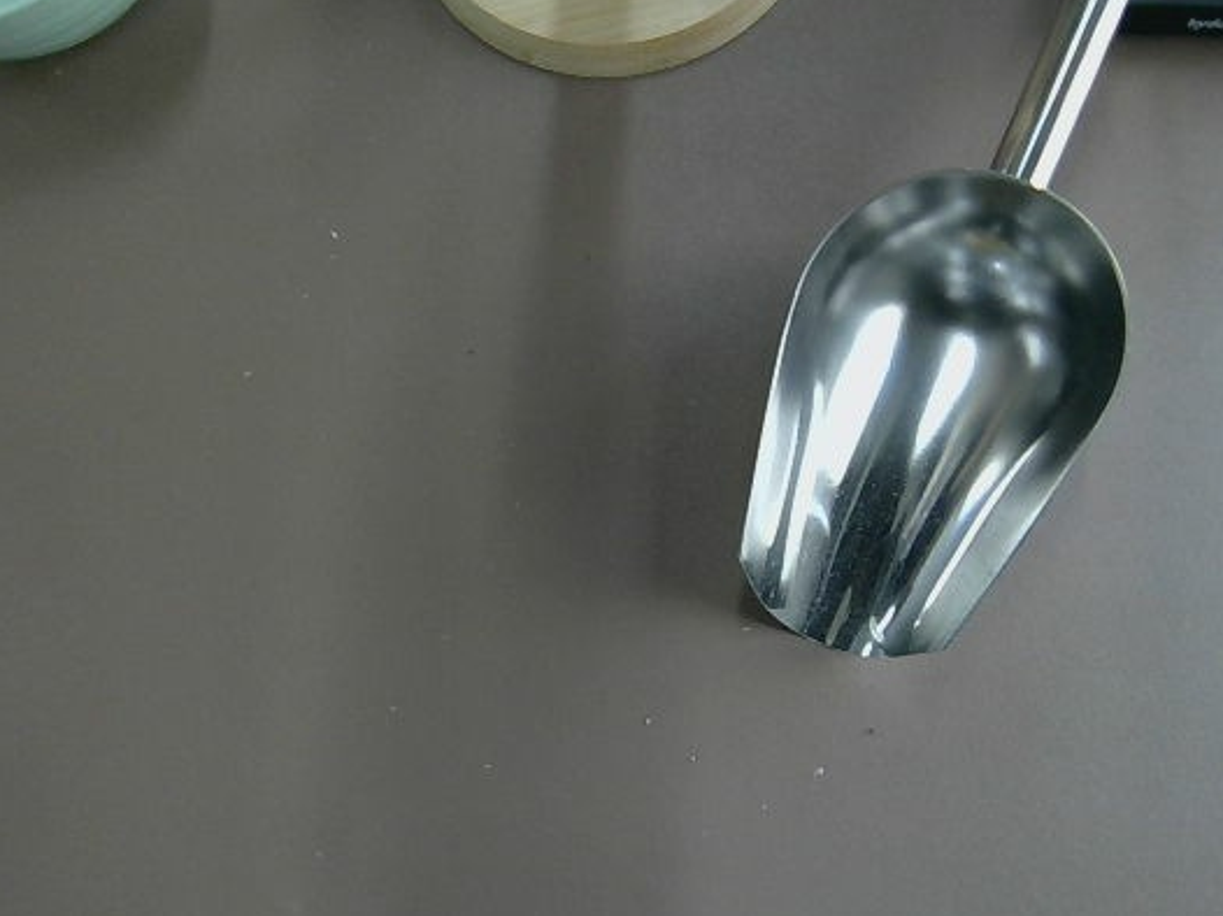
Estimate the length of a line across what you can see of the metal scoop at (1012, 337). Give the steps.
Physical size: about 9.4 cm
Endpoints: (833, 228), (1110, 396)
Size in the image = sqrt((1110 - 833)^2 + (396 - 228)^2) = 324 px
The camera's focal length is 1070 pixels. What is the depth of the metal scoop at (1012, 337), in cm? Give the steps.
Distance = focal length * physical size / size in the image = 1070 * 9.4 / 324 = 31.0 cm
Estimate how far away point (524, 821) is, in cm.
34.7
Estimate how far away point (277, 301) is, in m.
0.38
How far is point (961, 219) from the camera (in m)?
0.32
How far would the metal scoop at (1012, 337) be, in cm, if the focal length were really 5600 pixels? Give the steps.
Distance = focal length * physical size / size in the image = 5600 * 9.4 / 324 = 162.5 cm
